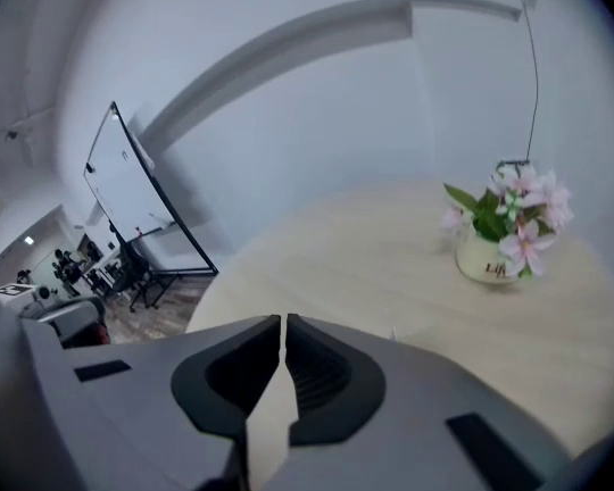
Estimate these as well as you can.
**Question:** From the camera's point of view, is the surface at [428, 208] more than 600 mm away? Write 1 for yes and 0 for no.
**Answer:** 0

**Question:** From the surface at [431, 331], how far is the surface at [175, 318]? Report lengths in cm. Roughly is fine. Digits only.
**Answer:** 193

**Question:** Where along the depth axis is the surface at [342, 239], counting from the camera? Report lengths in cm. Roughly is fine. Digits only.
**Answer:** 43

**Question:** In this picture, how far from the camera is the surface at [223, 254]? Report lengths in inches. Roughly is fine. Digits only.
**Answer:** 57

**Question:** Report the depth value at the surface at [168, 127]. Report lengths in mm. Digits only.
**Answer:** 768

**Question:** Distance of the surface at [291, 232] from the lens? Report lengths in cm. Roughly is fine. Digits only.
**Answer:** 54

